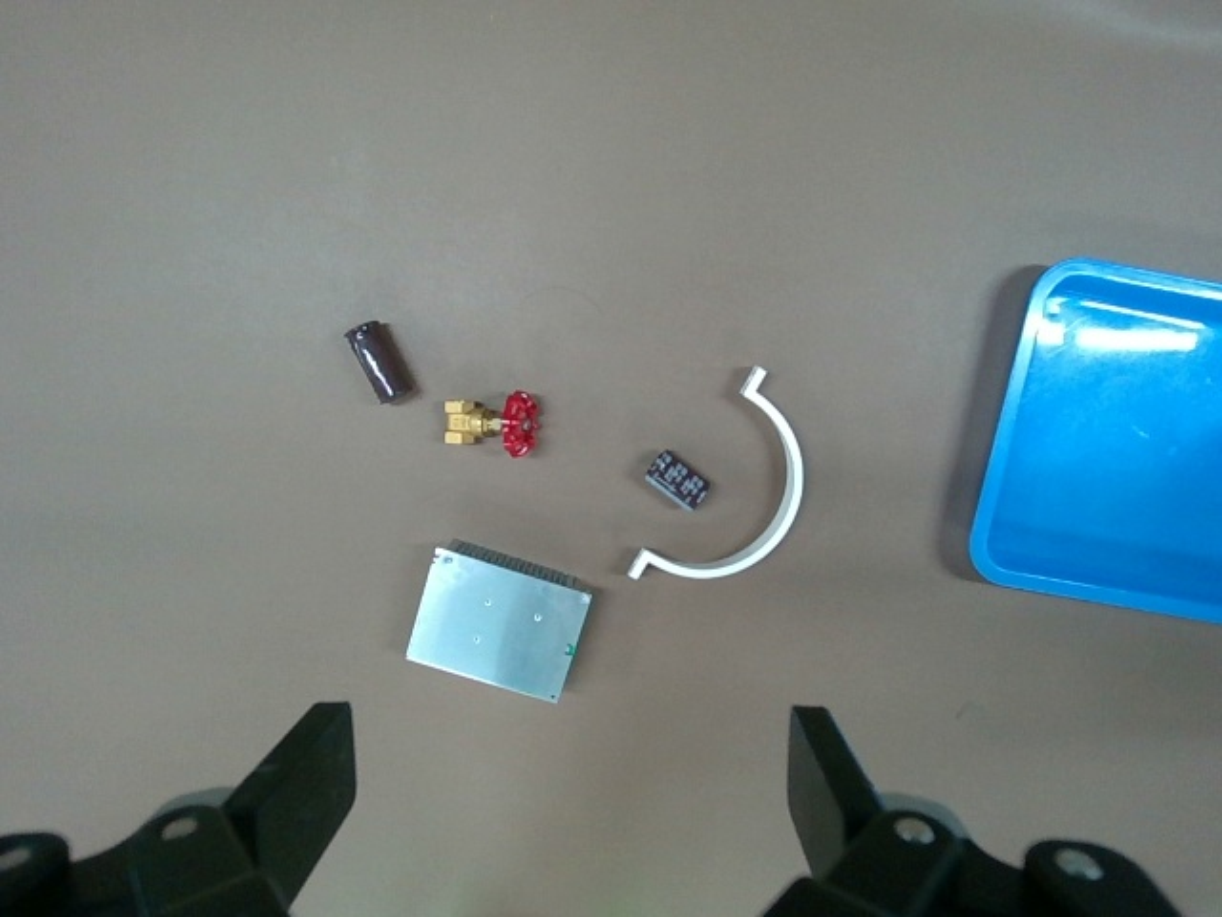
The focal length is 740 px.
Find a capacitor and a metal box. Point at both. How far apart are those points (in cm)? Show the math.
Capacitor: at (379, 362), depth ≈ 57.6 cm
Metal box: at (503, 623), depth ≈ 59.7 cm
Gap in the image plane ≈ 22.8 cm
Depth gap = 59.7 - 57.6 = 2.1 cm
Distance = sqrt(gap in the image plane^2 + depth gap^2) = sqrt(22.8^2 + 2.1^2) = 22.9 cm
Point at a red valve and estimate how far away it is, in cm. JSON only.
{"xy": [510, 419], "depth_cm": 56.6}
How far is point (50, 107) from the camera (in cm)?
57.2
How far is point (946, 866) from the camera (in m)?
0.097
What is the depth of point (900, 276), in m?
0.594
